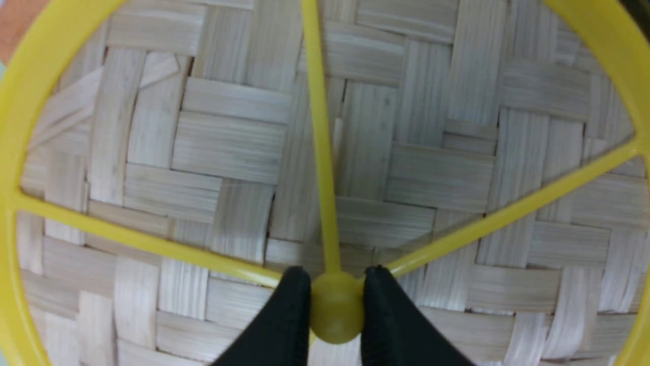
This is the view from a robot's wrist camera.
Along the viewing direction, how far away is the spot at (333,308)?
~104 millimetres

Report the depth value at the spot at (41,118).
~129 millimetres

Give me the depth of the spot at (3,91).
~124 millimetres

Is the spot at (538,236) out past 70 millimetres from the camera?
yes

How distant is the spot at (41,118) from the spot at (538,236)?
~144 millimetres

